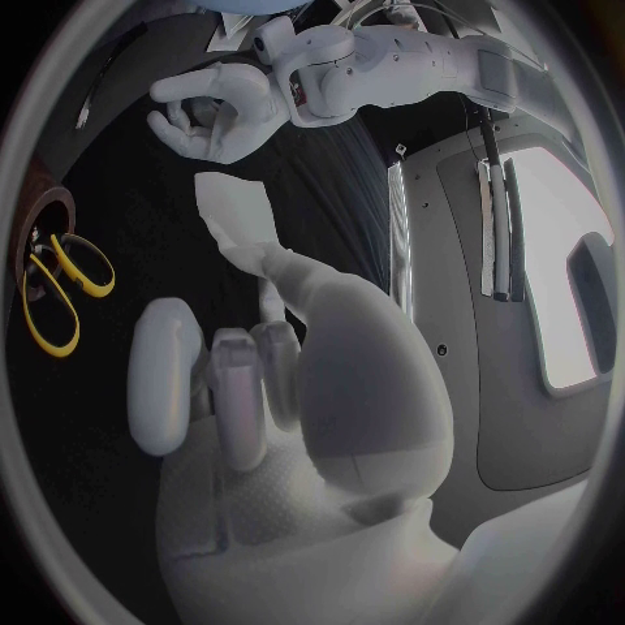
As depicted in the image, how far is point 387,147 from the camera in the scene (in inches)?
82.02

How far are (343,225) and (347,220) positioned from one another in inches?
3.22

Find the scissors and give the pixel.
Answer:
(59, 293)

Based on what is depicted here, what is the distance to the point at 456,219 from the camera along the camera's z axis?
127.1cm

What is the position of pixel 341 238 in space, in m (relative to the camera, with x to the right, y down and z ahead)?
(0.225, -0.386, 1.111)

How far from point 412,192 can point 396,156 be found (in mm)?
760

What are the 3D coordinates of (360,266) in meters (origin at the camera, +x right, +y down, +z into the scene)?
(0.392, -0.273, 1.267)

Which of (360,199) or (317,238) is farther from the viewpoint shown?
(360,199)

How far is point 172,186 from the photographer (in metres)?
0.392

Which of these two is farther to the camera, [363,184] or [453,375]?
[363,184]

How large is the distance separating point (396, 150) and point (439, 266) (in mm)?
1816

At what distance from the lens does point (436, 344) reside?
114.4 cm

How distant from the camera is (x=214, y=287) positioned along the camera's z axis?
0.495m

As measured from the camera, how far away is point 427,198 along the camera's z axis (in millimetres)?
1618

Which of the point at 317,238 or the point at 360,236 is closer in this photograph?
the point at 317,238

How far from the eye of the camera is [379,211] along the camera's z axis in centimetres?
171.0

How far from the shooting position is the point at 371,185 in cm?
164.9

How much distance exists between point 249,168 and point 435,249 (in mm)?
1668
